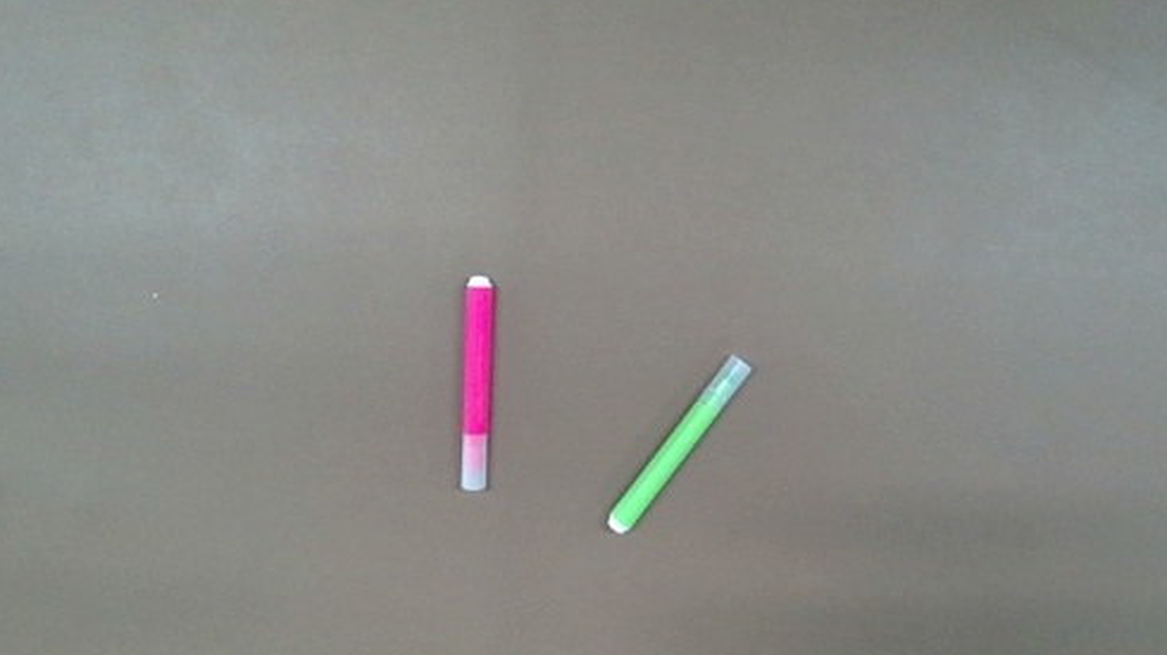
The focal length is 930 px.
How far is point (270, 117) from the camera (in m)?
0.563
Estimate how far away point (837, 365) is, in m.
0.578
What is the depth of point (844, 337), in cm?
57.5
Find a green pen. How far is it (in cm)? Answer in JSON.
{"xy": [727, 382], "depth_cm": 57.4}
